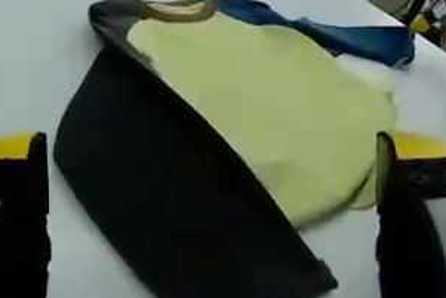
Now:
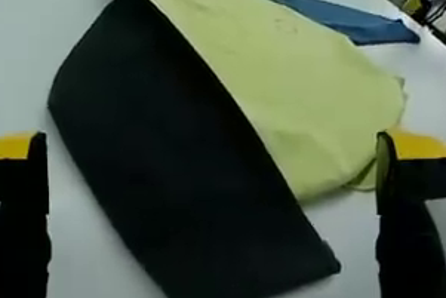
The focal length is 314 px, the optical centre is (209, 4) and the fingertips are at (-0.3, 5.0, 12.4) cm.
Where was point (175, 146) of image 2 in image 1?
[170, 183]
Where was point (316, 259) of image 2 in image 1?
[314, 277]
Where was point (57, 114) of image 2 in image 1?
[59, 158]
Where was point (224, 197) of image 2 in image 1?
[221, 228]
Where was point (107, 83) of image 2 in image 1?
[102, 129]
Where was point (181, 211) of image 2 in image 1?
[182, 241]
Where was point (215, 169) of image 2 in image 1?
[210, 203]
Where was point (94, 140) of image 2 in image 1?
[94, 180]
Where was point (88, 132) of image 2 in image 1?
[88, 174]
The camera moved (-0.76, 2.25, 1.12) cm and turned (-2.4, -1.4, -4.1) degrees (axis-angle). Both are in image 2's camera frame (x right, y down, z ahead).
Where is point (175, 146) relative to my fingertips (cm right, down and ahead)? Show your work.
Same point in image 1: (170, 183)
Lens distortion: too large to triangulate
Depth: about 16.8 cm
Right of the camera: about -2.0 cm
Down from the camera: about 8.2 cm
Offset = (right, down, depth) - fingertips = (-2.0, 8.2, 16.8) - (-0.3, 5.0, 12.4) = (-1.7, 3.2, 4.4) cm
Between the fingers? no
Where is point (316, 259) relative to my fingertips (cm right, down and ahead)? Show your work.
Same point in image 1: (314, 277)
Lens distortion: too large to triangulate
Depth: about 12.5 cm
Right of the camera: about 6.1 cm
Down from the camera: about 14.4 cm
Offset = (right, down, depth) - fingertips = (6.1, 14.4, 12.5) - (-0.3, 5.0, 12.4) = (6.4, 9.4, 0.1) cm
Between the fingers? no
